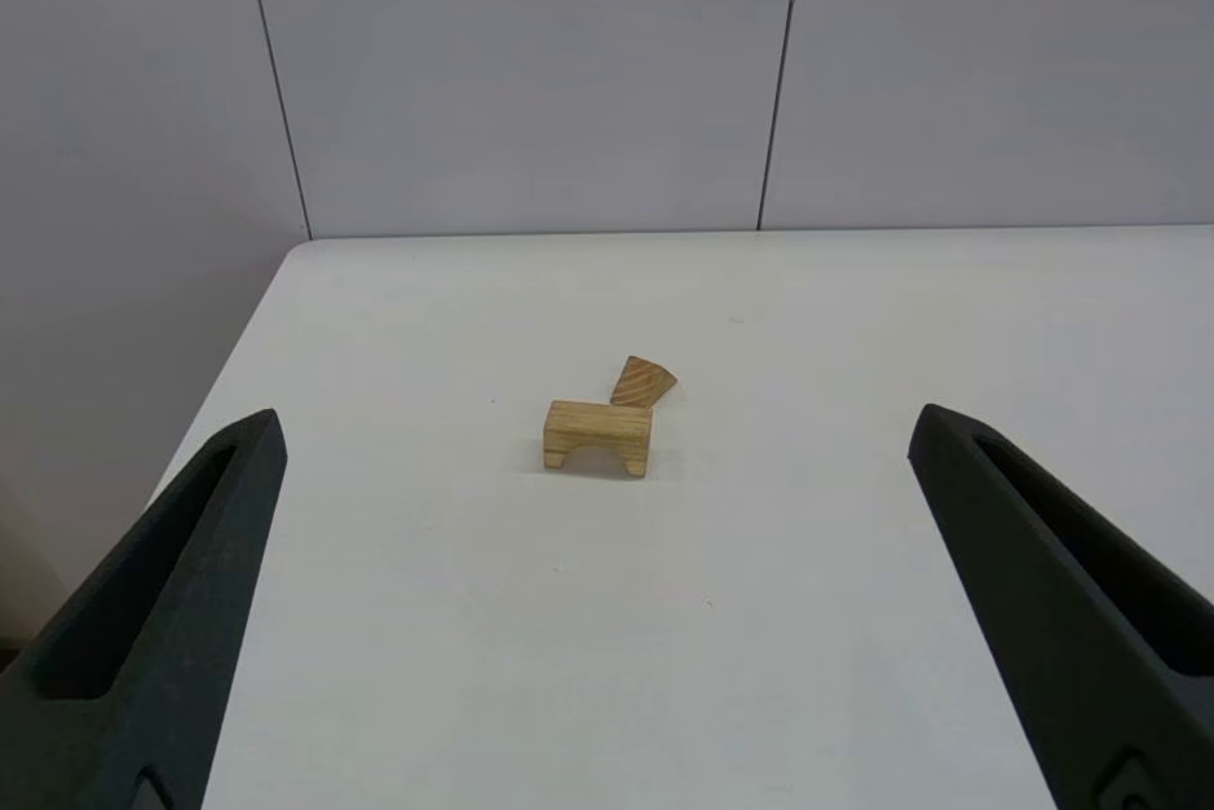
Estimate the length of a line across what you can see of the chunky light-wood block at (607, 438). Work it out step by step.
Actual size ≈ 6.0 cm
Endpoints: (543, 431), (648, 443)
Size in pixels = √((648 − 543)² + (443 − 431)²) = 106 px
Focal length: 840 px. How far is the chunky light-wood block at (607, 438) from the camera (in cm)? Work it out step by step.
Distance from the camera = focal length × actual size ÷ size in pixels = 840 × 6.0 ÷ 106 = 47.5 cm
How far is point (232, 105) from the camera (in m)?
0.663
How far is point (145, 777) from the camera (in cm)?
7.4
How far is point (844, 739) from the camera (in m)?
0.358
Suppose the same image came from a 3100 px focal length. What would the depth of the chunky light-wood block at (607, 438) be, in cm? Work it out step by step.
Distance from the camera = focal length × actual size ÷ size in pixels = 3100 × 6.0 ÷ 106 = 175.5 cm
